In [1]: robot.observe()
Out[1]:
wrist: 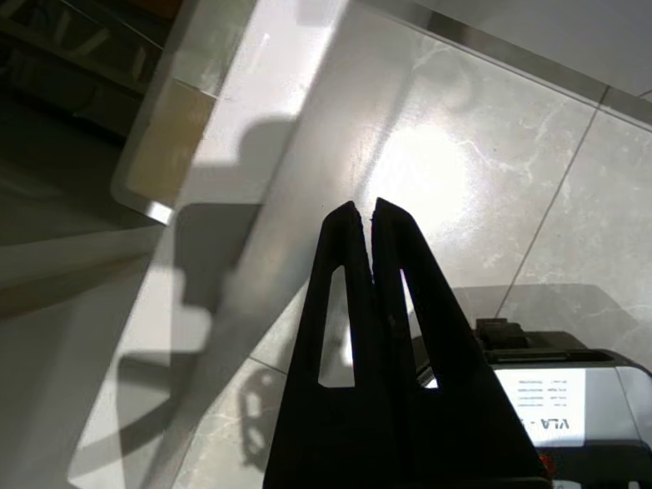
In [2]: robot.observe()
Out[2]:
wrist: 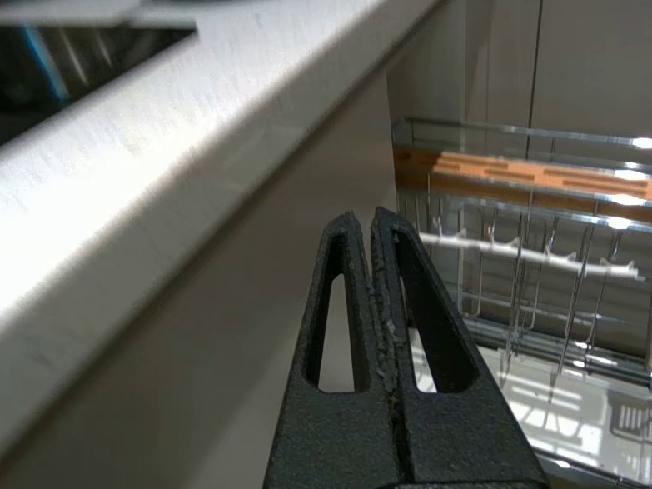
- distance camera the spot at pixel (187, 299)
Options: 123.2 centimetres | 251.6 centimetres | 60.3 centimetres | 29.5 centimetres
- 29.5 centimetres
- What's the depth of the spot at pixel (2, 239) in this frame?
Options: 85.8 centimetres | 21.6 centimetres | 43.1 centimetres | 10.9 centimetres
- 21.6 centimetres
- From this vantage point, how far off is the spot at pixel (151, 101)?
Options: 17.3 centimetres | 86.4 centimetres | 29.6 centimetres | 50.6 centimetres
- 29.6 centimetres
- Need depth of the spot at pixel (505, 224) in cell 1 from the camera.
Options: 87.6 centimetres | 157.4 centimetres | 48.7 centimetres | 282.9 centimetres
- 87.6 centimetres
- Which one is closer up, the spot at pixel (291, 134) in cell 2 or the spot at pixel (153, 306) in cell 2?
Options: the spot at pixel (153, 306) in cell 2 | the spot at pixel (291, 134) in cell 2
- the spot at pixel (153, 306) in cell 2
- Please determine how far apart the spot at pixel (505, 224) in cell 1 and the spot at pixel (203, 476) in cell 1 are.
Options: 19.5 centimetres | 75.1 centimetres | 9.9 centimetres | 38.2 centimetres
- 75.1 centimetres
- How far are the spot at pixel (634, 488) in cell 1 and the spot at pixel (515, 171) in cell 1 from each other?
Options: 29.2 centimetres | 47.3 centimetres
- 47.3 centimetres
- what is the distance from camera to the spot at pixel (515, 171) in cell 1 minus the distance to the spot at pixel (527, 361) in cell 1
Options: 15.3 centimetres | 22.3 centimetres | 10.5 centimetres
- 22.3 centimetres
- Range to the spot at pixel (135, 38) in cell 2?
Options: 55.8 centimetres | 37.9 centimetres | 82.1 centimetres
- 37.9 centimetres
